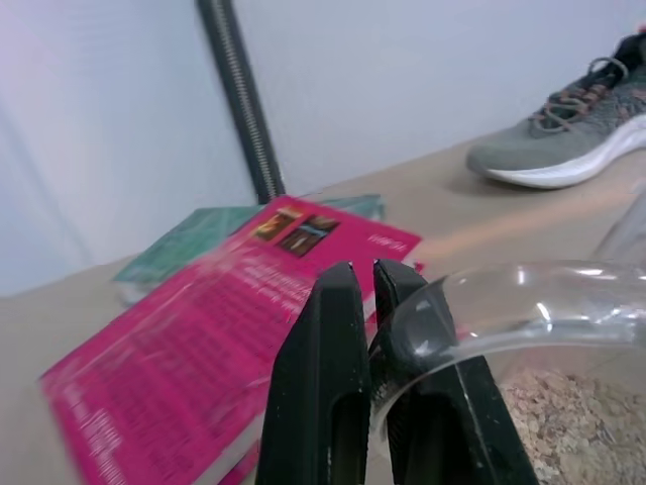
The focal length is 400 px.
farther one between the grey shoe at 564,151 and point 88,247 ... Point 88,247.
camera-to-point 111,65 distance ... 60.0 cm.
distance from point 200,241 to point 582,406 ... 36.4 cm.
Distance (the grey shoe at 564,151, point 88,247) ... 69.1 cm.
Euclidean distance point 127,443 to point 374,204 ... 30.3 cm.
measured depth of point 127,443 ... 20.6 cm.
excess range of point 200,241 relative to point 582,406 ... 29.5 cm.
